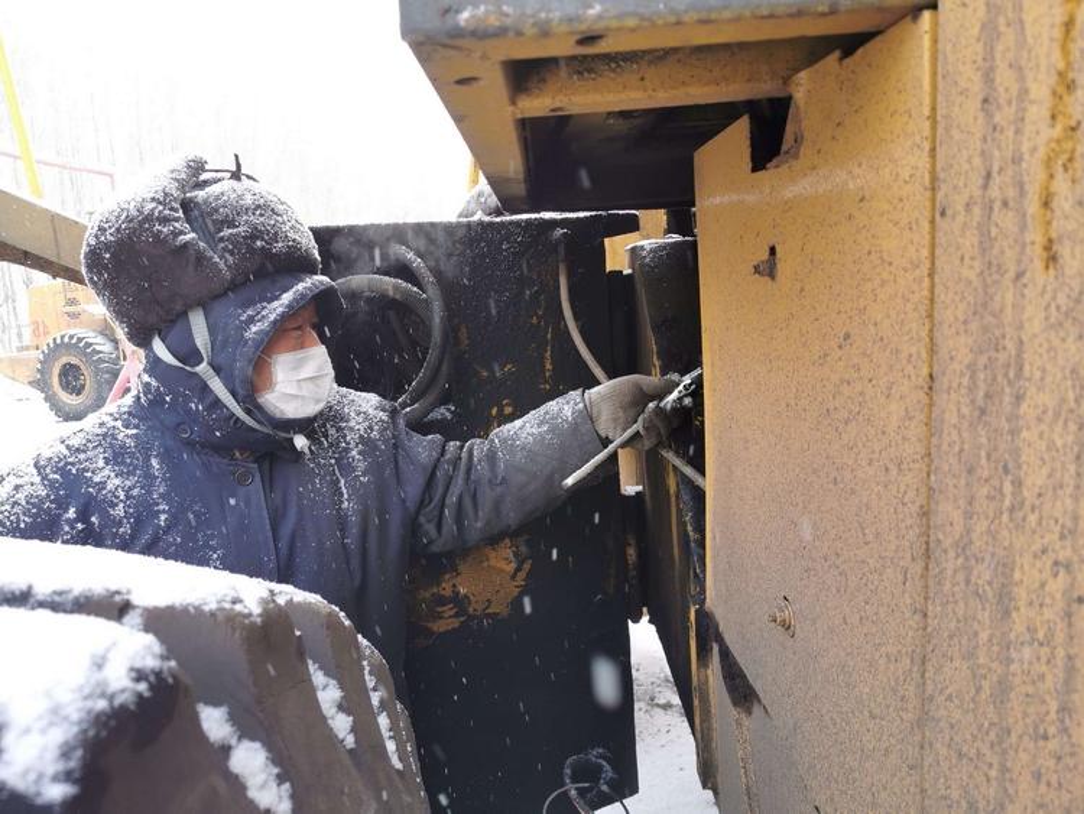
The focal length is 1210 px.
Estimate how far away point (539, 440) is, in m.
1.847
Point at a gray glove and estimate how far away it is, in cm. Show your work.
Position in the image: (629, 408)
Edges: (584, 402), (674, 417)
Apparent size = √((674 - 584)² + (417 - 402)²) = 91 px
True size ≈ 13.7 cm
Distance from the camera = focal length · true size / apparent size = 1210 · 13.7 / 91 = 182.2 cm
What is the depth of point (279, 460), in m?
1.815
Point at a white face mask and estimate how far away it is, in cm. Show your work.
Position in the image: (298, 383)
Edges: (269, 414), (327, 350)
Apparent size = √((327 - 269)² + (414 - 350)²) = 86 px
True size ≈ 12.6 cm
Distance from the camera = focal length · true size / apparent size = 1210 · 12.6 / 86 = 177.3 cm
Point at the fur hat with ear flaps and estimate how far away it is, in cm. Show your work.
Position in the image: (190, 246)
Edges: (85, 275), (294, 214)
Apparent size = √((294 - 85)² + (275 - 214)²) = 218 px
True size ≈ 31.0 cm
Distance from the camera = focal length · true size / apparent size = 1210 · 31.0 / 218 = 172.1 cm
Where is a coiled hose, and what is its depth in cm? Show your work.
Position in the image: (424, 310)
Edges: (392, 245), (435, 405)
Apparent size = √((435 - 392)² + (405 - 245)²) = 166 px
True size ≈ 26.7 cm
Distance from the camera = focal length · true size / apparent size = 1210 · 26.7 / 166 = 194.6 cm
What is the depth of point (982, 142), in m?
0.916
